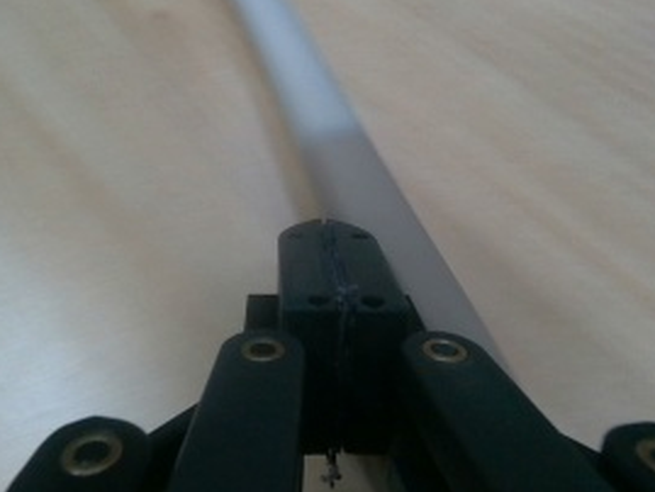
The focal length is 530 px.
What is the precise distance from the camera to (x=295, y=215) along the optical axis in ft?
0.417

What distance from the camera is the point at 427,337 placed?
77 millimetres

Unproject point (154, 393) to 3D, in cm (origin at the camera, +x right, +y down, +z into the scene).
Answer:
(-3.6, 3.0, 10.6)

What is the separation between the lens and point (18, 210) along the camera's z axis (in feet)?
0.401

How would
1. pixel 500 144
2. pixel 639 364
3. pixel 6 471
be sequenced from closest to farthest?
pixel 6 471 → pixel 639 364 → pixel 500 144

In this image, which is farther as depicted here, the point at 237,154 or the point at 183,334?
the point at 237,154

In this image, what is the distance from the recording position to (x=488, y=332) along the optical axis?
116 mm

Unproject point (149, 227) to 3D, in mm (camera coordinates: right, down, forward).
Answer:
(-43, -4, 123)

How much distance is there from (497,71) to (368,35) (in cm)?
3.8

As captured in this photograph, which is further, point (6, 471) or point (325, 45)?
point (325, 45)

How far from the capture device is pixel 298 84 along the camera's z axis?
0.471ft

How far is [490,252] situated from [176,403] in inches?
3.05

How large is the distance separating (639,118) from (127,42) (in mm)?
142

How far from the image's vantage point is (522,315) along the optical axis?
120 millimetres

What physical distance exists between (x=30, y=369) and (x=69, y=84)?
0.081 meters

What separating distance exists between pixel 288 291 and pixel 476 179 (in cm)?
7.3

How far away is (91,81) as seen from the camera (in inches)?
5.59

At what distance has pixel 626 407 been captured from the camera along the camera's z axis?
113 mm

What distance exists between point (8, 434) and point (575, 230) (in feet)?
0.434

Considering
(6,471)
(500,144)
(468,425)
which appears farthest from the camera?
(500,144)

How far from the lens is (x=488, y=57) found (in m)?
0.154

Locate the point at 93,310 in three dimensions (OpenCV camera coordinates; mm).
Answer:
(-52, 14, 113)
